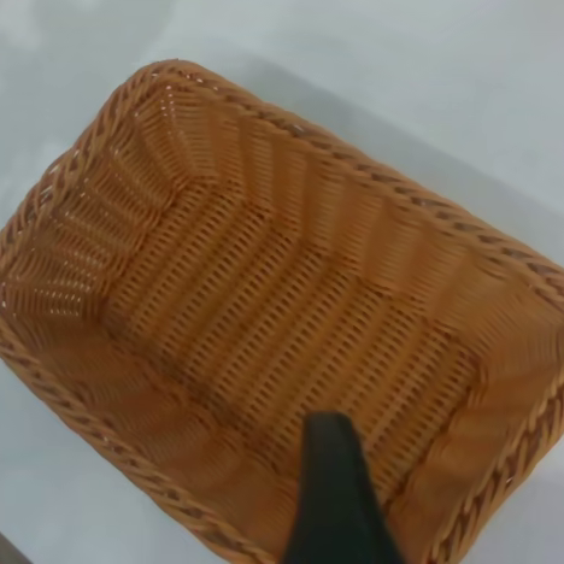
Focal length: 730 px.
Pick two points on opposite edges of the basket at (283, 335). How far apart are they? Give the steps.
True size ≈ 28.9 cm
Opposite edges: (49, 168), (508, 495)
Size in pixels = √((508 - 49)² + (495 - 168)²) = 564 px
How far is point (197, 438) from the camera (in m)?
0.414
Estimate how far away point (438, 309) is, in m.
0.412
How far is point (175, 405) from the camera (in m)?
0.437
